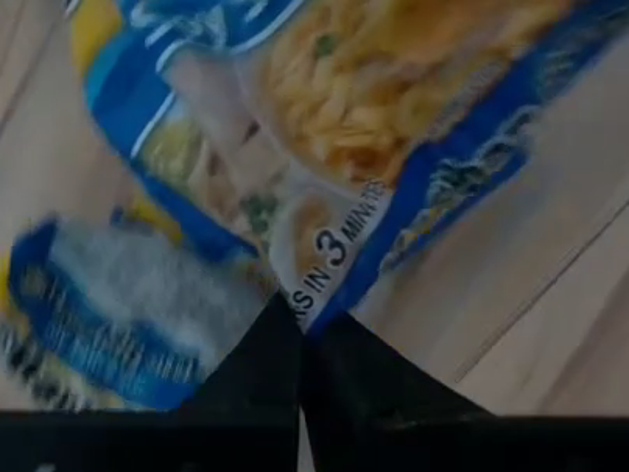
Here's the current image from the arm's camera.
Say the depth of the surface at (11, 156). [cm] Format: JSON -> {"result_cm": 25.6}
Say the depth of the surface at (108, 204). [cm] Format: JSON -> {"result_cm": 24.4}
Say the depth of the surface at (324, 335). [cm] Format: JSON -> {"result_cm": 8.3}
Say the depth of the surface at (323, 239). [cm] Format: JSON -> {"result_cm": 9.5}
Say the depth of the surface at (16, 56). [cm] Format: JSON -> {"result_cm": 25.4}
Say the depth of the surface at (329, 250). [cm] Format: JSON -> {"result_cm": 9.5}
